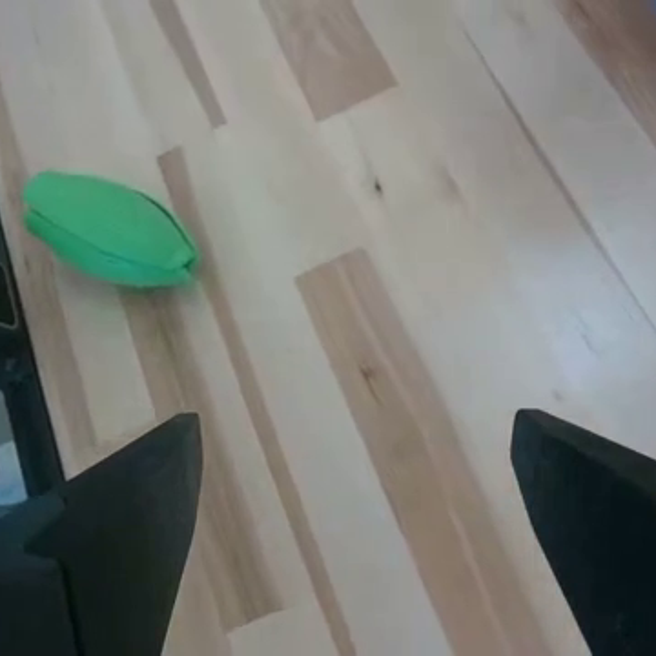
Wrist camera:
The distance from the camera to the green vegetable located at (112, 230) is 28 centimeters.
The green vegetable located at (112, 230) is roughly 5 centimeters across.
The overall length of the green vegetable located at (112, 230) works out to 9 centimeters.
